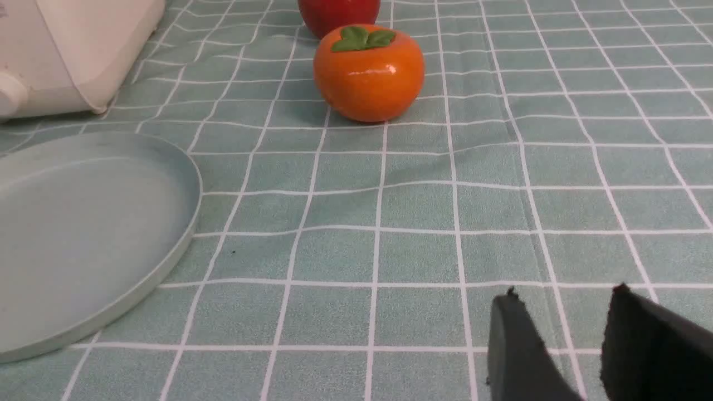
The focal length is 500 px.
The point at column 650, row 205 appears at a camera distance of 0.31 metres.
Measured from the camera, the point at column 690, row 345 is 0.09 metres away.
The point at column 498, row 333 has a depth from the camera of 0.10 metres.
